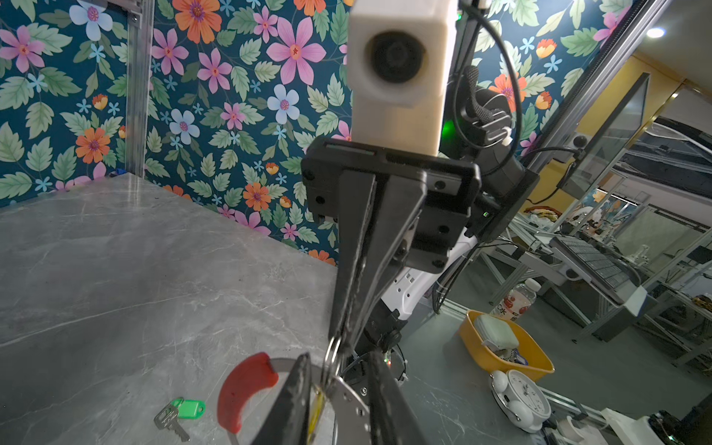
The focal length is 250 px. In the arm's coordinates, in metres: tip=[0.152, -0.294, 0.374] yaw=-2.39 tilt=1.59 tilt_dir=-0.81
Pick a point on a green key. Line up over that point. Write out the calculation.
Green key: pixel (191, 408)
Where the gripper would land: below the picture
Gap right in the picture ≈ -0.091 m
Gap up in the picture ≈ 0.153 m
Picture right, in the arm's axes = (cos(yaw), sin(yaw)) = (cos(-2.39), sin(-2.39)) = (-0.731, -0.683)
Picture up, in the arm's axes = (-sin(yaw), cos(yaw)) = (0.683, -0.731)
Move = gap right × picture right + gap up × picture up = -0.091 × (-0.731, -0.683) + 0.153 × (0.683, -0.731) = (0.171, -0.050) m
New position = tip + move = (0.152, -0.294) + (0.171, -0.050) = (0.323, -0.344) m
Length of the move = √(0.171² + (-0.050)²) = 0.178 m
Lined up already (within 0.02 m)? 0.178 ≥ 0.02, so no
